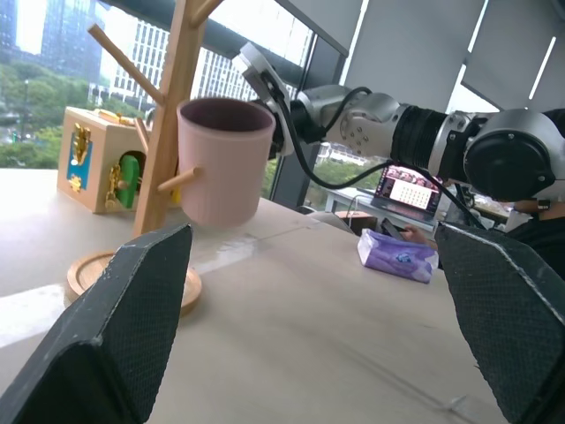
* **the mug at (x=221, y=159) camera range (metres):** 0.265
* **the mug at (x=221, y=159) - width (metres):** 0.071
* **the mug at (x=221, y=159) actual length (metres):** 0.111
